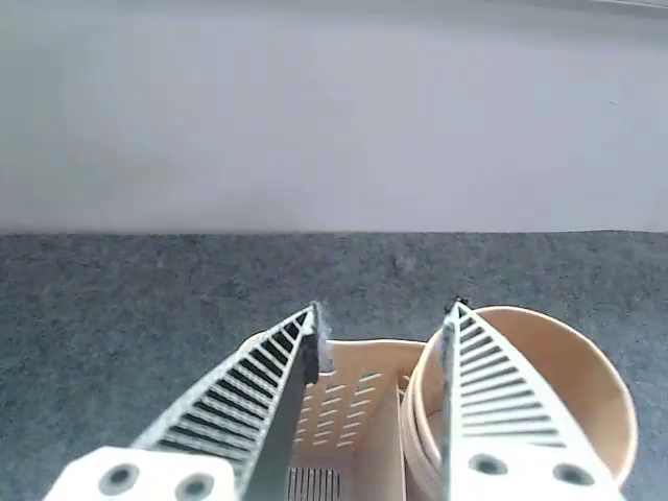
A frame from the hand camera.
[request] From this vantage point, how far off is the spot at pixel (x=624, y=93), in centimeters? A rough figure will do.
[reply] 38 cm
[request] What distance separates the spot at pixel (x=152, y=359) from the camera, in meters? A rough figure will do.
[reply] 0.36 m
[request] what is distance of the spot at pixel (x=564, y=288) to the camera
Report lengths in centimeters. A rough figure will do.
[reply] 46 cm
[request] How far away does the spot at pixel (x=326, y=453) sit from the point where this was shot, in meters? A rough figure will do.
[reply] 0.30 m
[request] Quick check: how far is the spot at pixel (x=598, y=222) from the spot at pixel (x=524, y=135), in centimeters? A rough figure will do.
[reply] 17 cm
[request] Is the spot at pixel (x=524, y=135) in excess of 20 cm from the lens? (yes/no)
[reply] Yes
